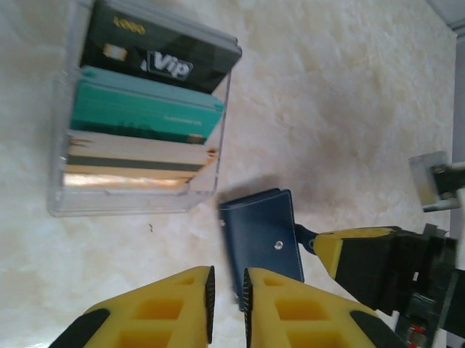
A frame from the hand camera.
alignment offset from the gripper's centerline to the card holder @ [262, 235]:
3.1 cm right, then 9.6 cm down.
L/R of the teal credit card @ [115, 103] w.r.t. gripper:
Left.
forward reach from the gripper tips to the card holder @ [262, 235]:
14.8 cm.
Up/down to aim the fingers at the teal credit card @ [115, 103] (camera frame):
Up.
